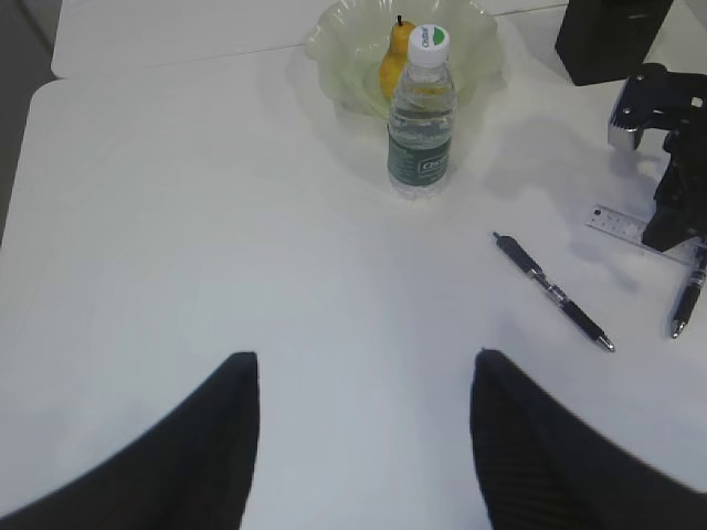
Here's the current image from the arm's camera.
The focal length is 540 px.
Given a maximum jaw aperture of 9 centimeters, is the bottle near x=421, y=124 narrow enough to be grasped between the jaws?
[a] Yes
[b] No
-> [a] Yes
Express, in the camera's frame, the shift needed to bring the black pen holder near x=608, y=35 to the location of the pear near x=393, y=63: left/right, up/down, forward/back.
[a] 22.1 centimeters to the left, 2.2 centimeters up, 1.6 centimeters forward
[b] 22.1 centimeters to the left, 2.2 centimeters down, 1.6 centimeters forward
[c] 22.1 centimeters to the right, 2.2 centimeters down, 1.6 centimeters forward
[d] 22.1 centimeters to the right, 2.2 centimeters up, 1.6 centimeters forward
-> [b] 22.1 centimeters to the left, 2.2 centimeters down, 1.6 centimeters forward
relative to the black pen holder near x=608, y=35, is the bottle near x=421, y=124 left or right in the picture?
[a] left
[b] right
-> [a] left
